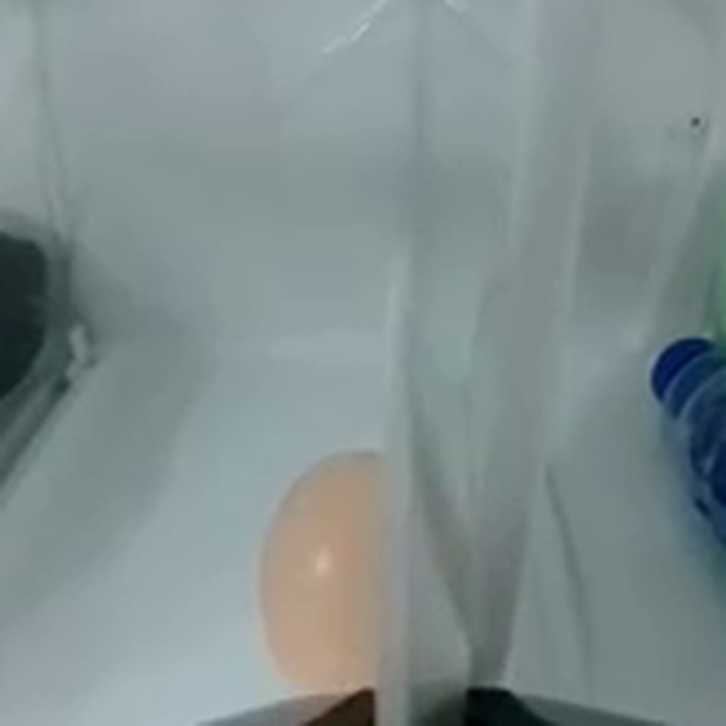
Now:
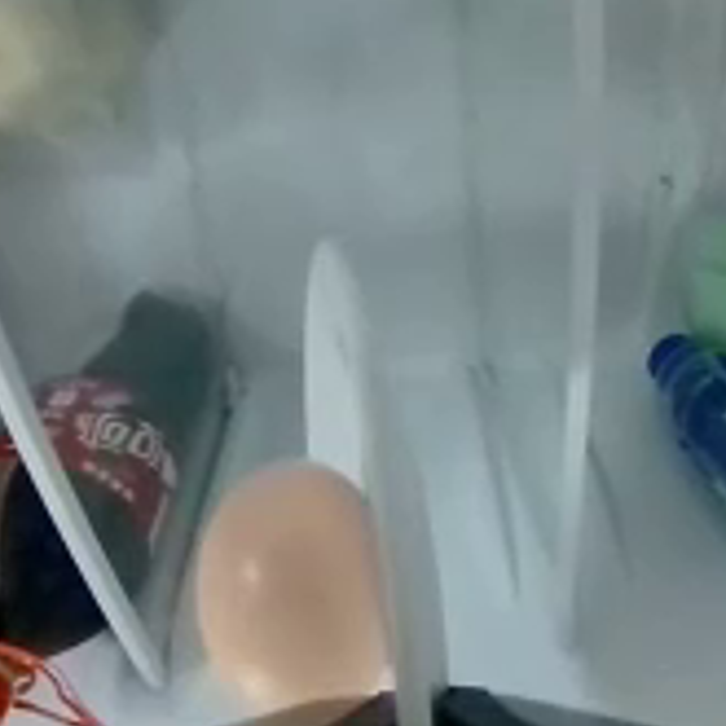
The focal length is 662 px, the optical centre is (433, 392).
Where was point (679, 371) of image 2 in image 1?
[701, 393]
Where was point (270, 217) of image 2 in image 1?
[140, 123]
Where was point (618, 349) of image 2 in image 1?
[601, 354]
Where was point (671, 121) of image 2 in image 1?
[710, 39]
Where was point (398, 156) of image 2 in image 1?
[320, 46]
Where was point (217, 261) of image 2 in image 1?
[68, 179]
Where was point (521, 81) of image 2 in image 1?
out of view
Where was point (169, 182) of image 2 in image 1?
[11, 66]
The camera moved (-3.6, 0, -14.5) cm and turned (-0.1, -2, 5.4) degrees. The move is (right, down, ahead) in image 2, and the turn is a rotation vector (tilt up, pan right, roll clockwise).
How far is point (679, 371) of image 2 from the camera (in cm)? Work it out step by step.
Same point in image 1: (701, 393)
Lens distortion: too large to triangulate
Estimated depth ~ 41.0 cm
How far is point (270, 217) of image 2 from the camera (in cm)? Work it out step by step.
Same point in image 1: (140, 123)
Lens distortion: too large to triangulate
Estimated depth ~ 46.6 cm
